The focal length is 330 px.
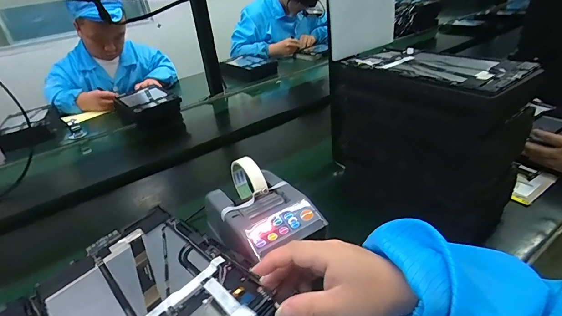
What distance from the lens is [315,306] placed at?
24.1 centimetres

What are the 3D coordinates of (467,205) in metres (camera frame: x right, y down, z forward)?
(0.296, 0.075, 0.524)

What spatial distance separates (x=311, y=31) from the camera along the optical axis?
1.747 metres

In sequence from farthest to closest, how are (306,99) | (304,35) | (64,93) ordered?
1. (306,99)
2. (304,35)
3. (64,93)

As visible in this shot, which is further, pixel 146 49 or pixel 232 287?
pixel 146 49

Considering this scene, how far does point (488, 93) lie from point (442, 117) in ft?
0.193

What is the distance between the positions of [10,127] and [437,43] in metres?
2.168

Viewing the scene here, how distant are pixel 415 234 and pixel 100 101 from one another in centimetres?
121.7

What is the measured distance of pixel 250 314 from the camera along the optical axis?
245mm

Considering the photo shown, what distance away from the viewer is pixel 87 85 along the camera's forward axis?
4.367 feet

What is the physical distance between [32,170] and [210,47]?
710mm

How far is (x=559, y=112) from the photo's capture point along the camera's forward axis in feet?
2.583

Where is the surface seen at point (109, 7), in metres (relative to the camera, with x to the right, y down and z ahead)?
(-0.616, -0.539, 1.187)

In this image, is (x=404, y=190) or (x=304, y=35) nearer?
(x=404, y=190)

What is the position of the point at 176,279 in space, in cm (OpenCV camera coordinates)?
(-9.6, 11.1, 30.2)

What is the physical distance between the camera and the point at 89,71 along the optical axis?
52.32 inches

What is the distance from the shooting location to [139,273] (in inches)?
12.75

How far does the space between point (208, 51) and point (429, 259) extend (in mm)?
1109

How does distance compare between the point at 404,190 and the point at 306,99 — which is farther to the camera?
the point at 306,99

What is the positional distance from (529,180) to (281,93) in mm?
1469

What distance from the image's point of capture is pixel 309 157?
874 mm

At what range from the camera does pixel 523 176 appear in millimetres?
639

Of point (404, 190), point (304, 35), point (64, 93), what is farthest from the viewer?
point (304, 35)
